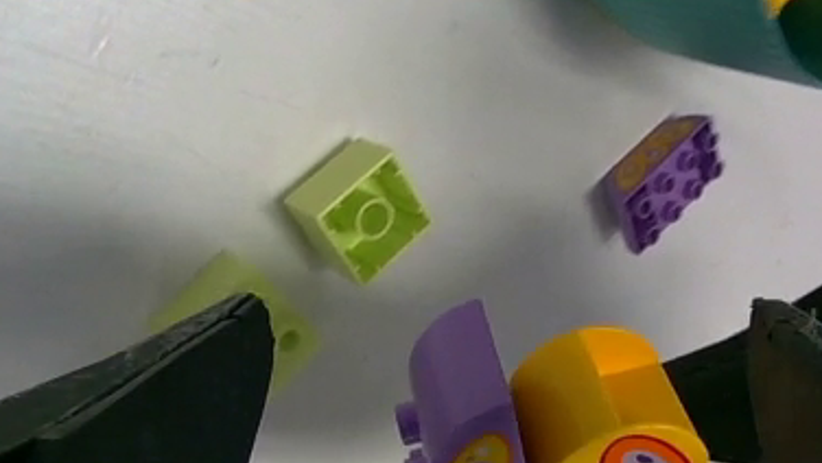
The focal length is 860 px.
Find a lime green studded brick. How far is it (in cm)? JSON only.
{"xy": [357, 206], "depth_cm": 25.8}
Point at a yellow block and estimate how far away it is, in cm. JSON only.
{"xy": [613, 446], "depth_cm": 17.5}
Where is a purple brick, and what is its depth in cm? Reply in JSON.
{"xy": [462, 407], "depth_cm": 16.9}
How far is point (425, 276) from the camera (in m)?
0.313
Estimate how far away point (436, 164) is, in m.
0.302
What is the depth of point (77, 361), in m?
0.233
